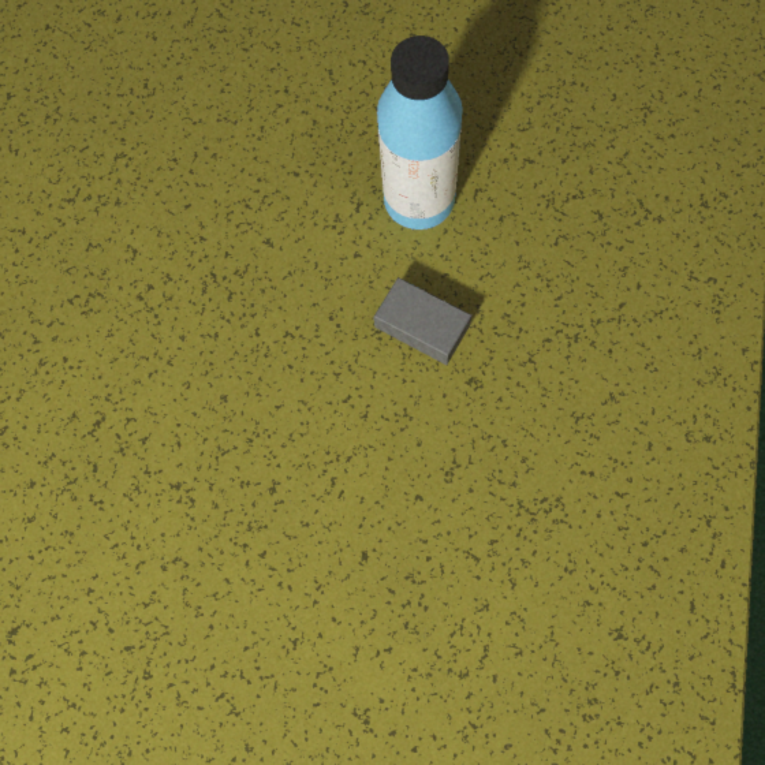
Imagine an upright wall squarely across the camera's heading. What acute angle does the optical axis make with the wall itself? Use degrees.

17

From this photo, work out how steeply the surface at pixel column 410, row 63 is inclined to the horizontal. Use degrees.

0

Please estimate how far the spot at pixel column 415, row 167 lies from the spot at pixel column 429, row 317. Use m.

0.091

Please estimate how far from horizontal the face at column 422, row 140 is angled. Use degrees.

70

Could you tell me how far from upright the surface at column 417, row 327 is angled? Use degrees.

90

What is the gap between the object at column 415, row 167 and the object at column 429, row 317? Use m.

0.044

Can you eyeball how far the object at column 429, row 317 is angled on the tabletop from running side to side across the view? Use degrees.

30

